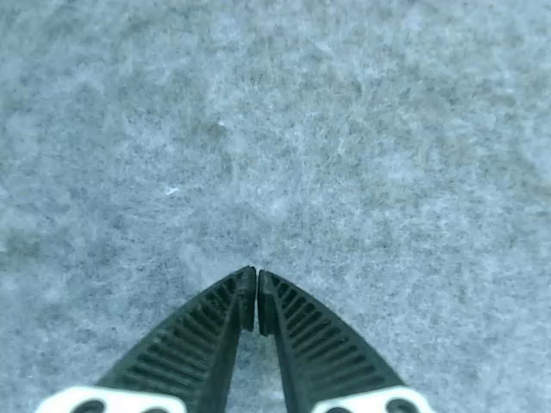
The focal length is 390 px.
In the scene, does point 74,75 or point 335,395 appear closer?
point 335,395

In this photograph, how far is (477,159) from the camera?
0.440 feet

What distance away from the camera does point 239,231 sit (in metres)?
0.135

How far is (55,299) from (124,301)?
0.024 meters

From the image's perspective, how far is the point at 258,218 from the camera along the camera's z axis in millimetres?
135

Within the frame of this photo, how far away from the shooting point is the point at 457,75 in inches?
5.47

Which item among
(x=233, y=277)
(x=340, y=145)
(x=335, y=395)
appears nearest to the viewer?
(x=335, y=395)

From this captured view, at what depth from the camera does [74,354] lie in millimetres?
131

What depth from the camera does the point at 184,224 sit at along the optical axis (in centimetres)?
13.6

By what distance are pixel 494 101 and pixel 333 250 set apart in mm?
78

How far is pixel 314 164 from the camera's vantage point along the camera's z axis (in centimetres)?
13.7

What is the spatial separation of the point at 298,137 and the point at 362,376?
84 mm

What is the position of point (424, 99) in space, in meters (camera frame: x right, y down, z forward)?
(0.049, -0.038, 0.138)

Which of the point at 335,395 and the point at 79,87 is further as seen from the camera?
the point at 79,87

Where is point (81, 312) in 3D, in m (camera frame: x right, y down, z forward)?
(-0.069, 0.036, 0.133)

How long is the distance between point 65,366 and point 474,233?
14.4 centimetres

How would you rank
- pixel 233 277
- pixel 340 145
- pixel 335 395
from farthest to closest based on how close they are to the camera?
pixel 340 145 > pixel 233 277 > pixel 335 395

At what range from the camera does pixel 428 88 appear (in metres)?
0.139

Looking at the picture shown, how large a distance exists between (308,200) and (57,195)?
89 millimetres

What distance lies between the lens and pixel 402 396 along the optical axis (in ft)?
0.242

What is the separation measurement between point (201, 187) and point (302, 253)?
0.043 m

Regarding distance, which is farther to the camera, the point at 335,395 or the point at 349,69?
the point at 349,69

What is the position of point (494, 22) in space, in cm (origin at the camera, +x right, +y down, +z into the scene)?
(7.6, -6.7, 14.1)
